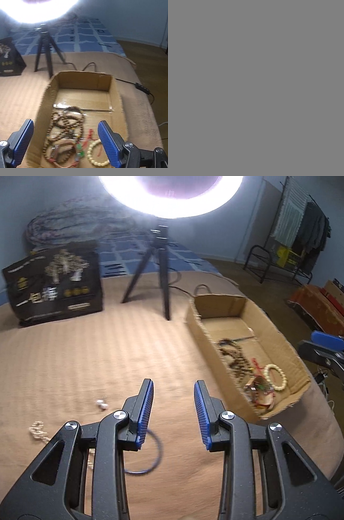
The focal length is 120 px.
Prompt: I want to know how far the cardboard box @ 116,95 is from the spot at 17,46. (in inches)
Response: Approx. 28.3 inches.

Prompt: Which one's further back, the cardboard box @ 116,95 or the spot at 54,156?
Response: The cardboard box @ 116,95.

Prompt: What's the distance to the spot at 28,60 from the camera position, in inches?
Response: Approx. 19.5 inches.

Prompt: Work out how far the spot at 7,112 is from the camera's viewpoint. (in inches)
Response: Approx. 11.2 inches.

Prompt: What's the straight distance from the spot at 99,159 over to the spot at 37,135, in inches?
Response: Approx. 5.5 inches.

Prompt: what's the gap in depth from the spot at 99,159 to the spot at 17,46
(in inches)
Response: Approx. 18.2 inches.

